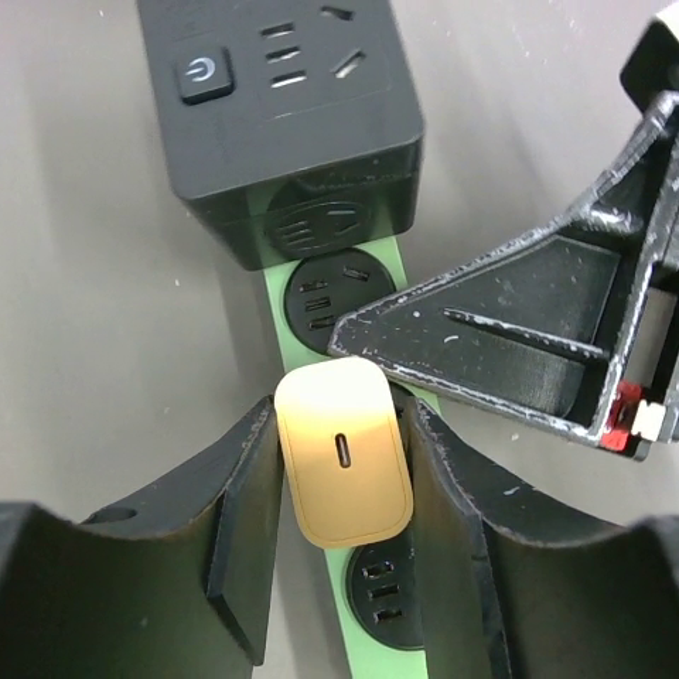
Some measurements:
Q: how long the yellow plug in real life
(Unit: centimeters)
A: 4.3 centimeters
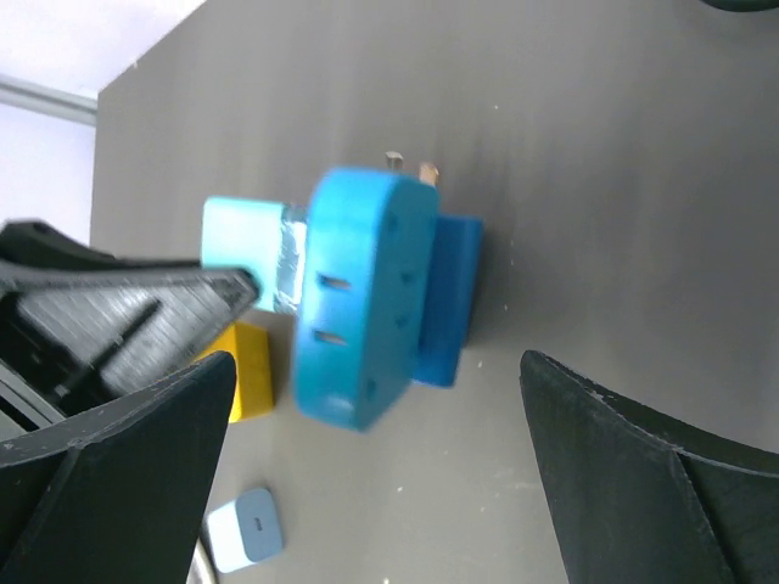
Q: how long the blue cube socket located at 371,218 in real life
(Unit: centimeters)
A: 7.3 centimeters
